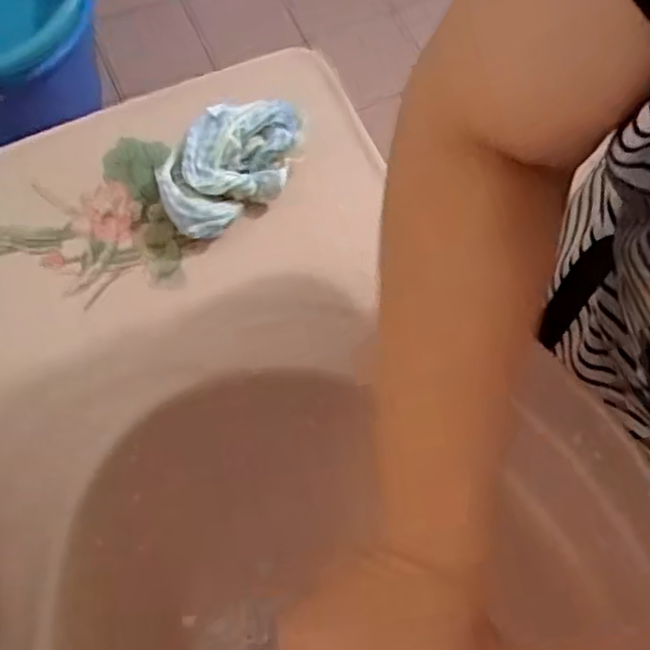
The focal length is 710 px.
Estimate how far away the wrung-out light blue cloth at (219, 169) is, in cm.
45.3
